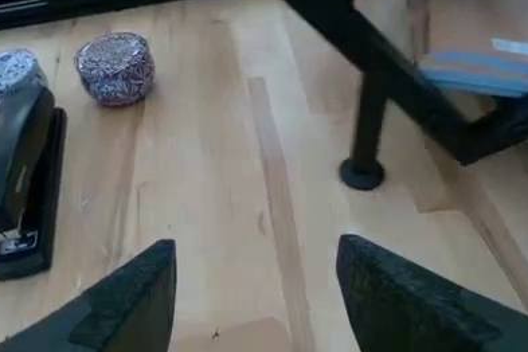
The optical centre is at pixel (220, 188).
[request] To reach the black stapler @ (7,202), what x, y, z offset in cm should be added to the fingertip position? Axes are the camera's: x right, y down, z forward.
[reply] -12.7, -1.0, 13.1
